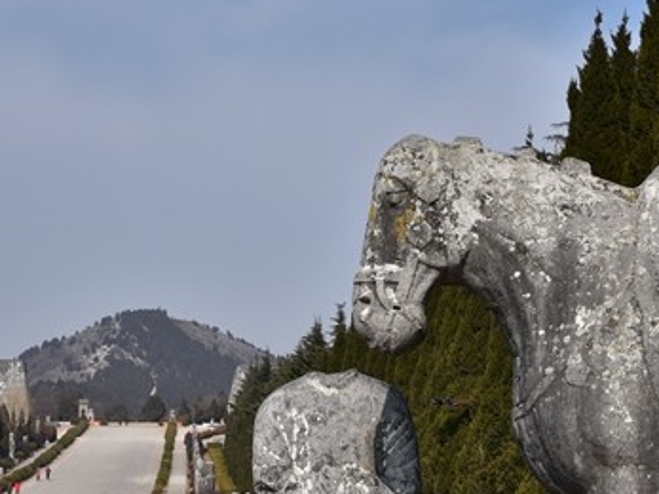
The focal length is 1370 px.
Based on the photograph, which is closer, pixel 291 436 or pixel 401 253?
pixel 401 253

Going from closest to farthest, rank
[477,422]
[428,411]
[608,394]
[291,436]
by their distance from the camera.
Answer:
[608,394]
[291,436]
[477,422]
[428,411]

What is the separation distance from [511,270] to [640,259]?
408 mm

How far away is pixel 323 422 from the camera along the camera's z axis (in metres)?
5.47

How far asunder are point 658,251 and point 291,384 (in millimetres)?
1877

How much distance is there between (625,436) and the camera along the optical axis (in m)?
4.10

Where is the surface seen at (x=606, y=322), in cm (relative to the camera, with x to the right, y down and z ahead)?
(85, 23, 419)

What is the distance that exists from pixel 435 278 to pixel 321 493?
1.32m

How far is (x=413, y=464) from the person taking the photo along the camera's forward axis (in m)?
5.53

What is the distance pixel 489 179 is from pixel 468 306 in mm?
20096

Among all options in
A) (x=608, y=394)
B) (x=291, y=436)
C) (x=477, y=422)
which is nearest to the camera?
(x=608, y=394)

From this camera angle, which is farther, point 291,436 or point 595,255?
point 291,436

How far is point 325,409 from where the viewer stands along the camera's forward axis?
549 cm

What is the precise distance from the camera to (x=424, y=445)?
23.7 metres

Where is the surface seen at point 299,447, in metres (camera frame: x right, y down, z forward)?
(-0.12, 0.80, 5.45)

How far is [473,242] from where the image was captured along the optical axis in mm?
4426

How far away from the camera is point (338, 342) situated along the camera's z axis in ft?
117

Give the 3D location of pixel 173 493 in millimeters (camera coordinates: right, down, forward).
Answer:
(-8140, 12847, 70931)

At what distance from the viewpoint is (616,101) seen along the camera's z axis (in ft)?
73.5

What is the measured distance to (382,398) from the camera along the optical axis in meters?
5.52

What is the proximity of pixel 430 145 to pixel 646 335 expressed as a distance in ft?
3.14

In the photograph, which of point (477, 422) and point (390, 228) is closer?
point (390, 228)

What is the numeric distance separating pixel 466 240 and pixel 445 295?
882 inches
